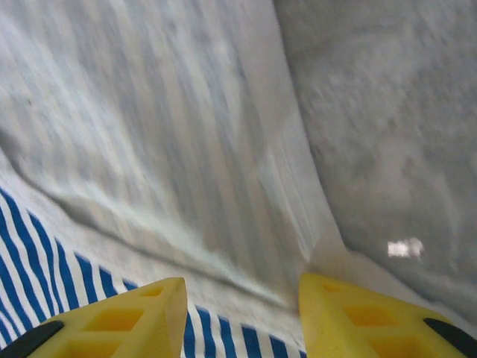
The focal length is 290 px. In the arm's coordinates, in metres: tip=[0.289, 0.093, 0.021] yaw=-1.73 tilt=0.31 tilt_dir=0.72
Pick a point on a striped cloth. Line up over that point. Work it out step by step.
Striped cloth: at (47, 280)
Where the gripper would land: (249, 272)
Offset right in the image: about -0.091 m
Offset up in the image: about -0.015 m
Image right, in the arm's axes = (cos(yaw), sin(yaw)) = (cos(-1.73), sin(-1.73)) = (-0.159, -0.987)
Image up, in the arm's axes = (-sin(yaw), cos(yaw)) = (0.987, -0.159)
Move = offset right * image right + offset up * image up = -0.091 * (-0.159, -0.987) + (-0.015) * (0.987, -0.159) = (0.000, 0.092) m
Target = tip + move = (0.289, 0.093) + (0.000, 0.092) = (0.289, 0.185) m
Length of the move = sqrt(0.000^2 + 0.092^2) = 0.092 m
Lined up to begin with (within 0.02 m)? 0.092 >= 0.02, so no
